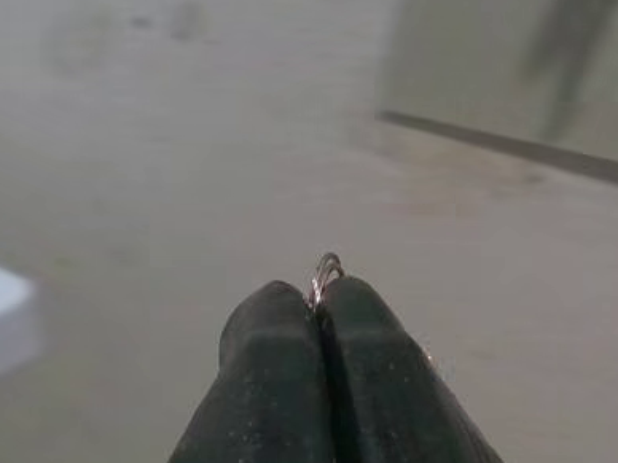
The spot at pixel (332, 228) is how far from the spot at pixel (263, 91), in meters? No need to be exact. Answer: roughly 0.10 metres
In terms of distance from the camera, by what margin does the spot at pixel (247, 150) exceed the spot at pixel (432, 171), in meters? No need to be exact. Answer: By about 0.06 metres.
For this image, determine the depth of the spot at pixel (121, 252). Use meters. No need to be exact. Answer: Estimated at 0.51 metres.
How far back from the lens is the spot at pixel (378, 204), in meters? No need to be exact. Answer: Roughly 0.39 metres from the viewpoint.
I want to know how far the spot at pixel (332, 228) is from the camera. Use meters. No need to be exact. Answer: Roughly 0.41 metres from the viewpoint.
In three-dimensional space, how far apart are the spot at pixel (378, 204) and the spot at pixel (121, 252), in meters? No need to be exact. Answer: I'd say 0.23 metres.
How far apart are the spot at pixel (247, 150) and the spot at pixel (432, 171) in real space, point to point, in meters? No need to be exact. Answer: About 0.12 metres, straight-line.
